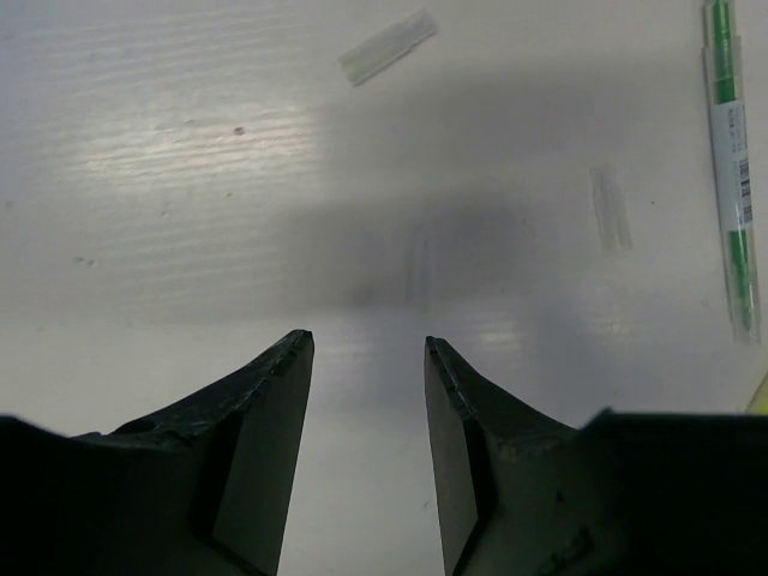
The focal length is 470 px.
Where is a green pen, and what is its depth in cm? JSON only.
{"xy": [724, 42], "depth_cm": 16.4}
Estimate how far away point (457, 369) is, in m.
0.110
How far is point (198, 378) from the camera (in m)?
0.194
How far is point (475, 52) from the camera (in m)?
0.164
